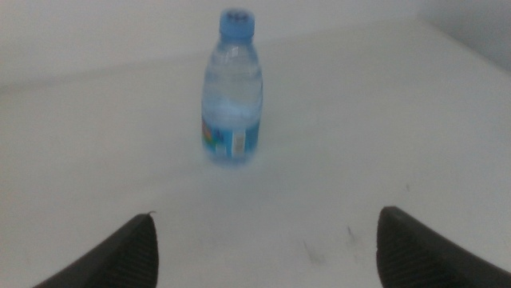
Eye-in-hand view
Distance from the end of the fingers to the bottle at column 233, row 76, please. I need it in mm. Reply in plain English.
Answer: Measured at the fingertips, my distance to the bottle at column 233, row 76 is 234 mm.
